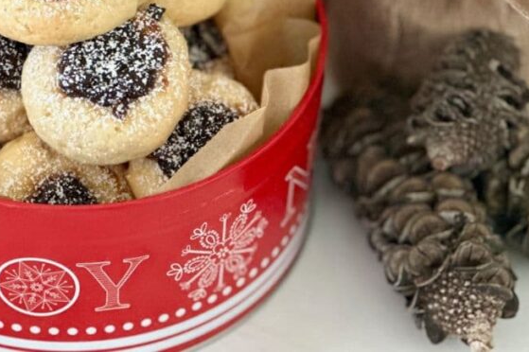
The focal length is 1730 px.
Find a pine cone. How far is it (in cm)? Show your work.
Location: (419, 220)
Edges: (342, 98), (490, 344)
Size in the image = sqrt((490 - 342)^2 + (344 - 98)^2) = 287 px
Real size ≈ 9.2 cm
Distance = focal length * real size / size in the image = 1730 * 9.2 / 287 = 55.5 cm
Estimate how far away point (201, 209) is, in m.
0.513
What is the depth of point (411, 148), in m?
0.574
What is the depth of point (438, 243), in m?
0.541
